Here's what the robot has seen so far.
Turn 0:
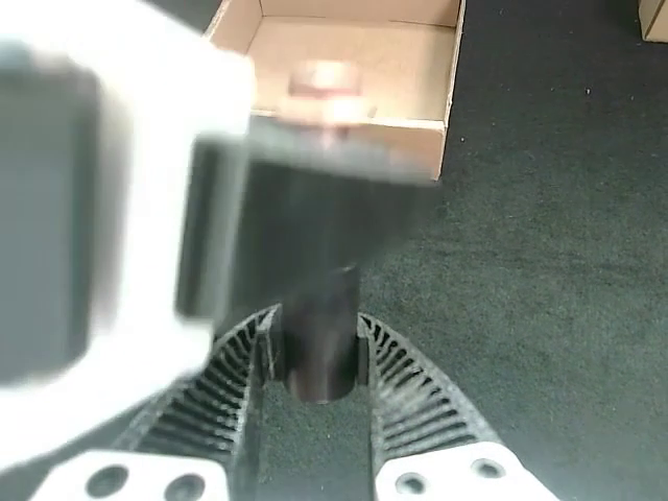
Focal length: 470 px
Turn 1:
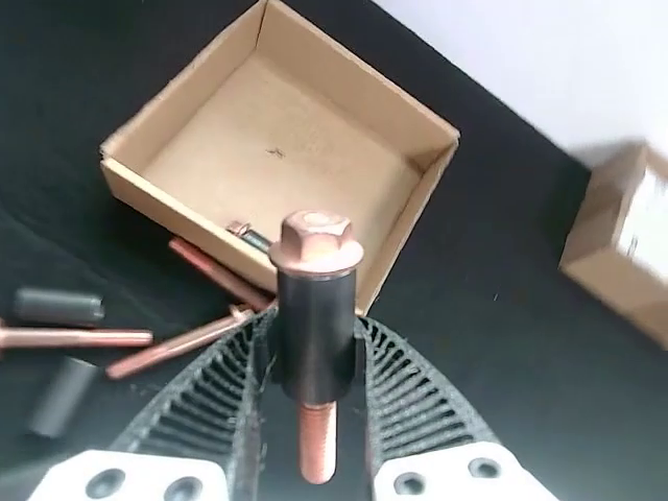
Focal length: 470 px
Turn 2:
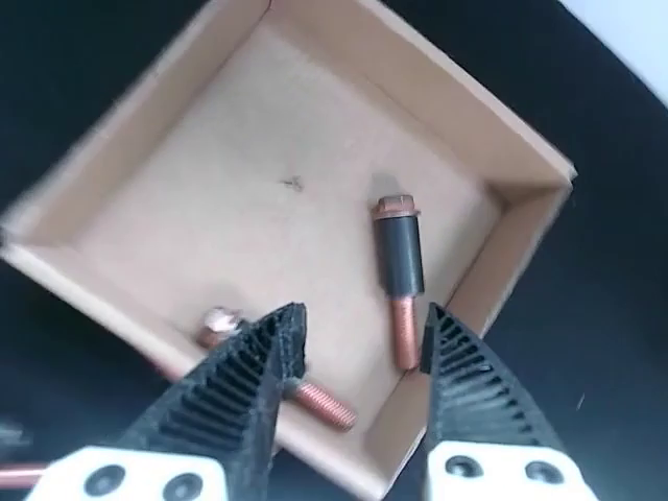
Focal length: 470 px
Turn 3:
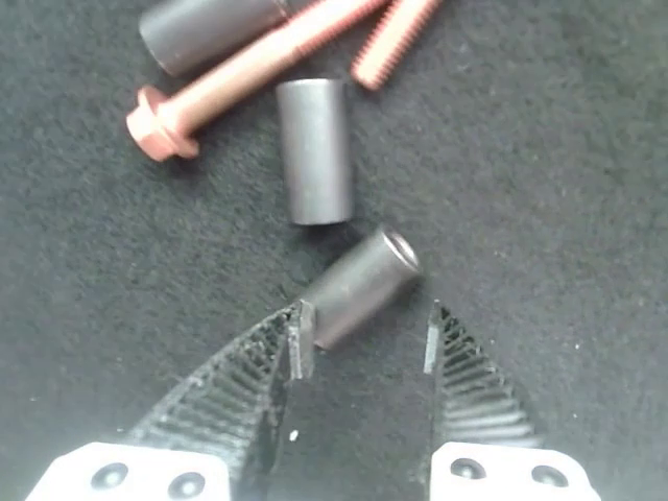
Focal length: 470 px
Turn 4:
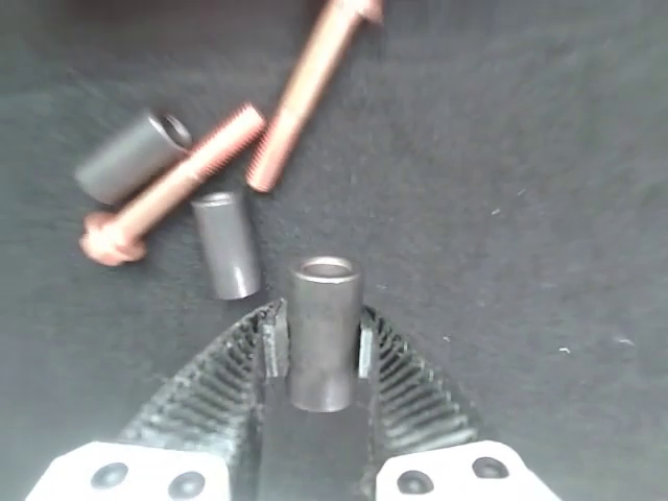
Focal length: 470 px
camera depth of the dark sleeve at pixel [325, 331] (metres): 0.12
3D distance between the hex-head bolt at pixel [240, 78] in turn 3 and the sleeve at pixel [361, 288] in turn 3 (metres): 0.06
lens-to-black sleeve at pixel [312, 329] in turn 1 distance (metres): 0.11
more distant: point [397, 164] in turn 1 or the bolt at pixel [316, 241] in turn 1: point [397, 164] in turn 1
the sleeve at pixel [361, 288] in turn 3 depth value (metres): 0.12
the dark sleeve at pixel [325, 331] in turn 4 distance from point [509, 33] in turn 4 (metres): 0.11
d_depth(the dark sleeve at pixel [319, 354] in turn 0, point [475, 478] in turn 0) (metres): 0.04
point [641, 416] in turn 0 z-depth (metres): 0.19
